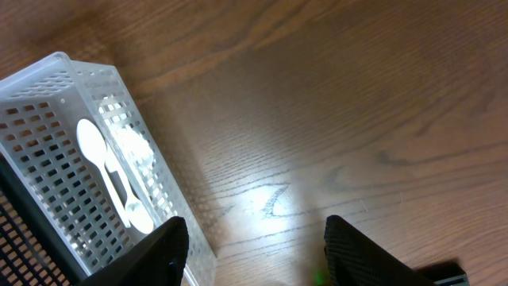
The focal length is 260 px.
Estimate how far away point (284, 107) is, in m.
0.325
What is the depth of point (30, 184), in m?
0.282
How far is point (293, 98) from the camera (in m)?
0.321
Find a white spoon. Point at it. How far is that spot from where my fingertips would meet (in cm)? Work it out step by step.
Where the fingertips would meet: pixel (251, 236), depth ≈ 9.5 cm
White spoon: pixel (90, 140), depth ≈ 35.2 cm
Forward = object depth − fingertip depth = 35.2 − 9.5 = 25.7 cm
Right of the fingertips ≈ -22.1 cm
Down from the fingertips ≈ -3.7 cm
Distance = √(forward² + right² + down²) = √(25.7² + (-22.1)² + (-3.7)²) = 34.1 cm
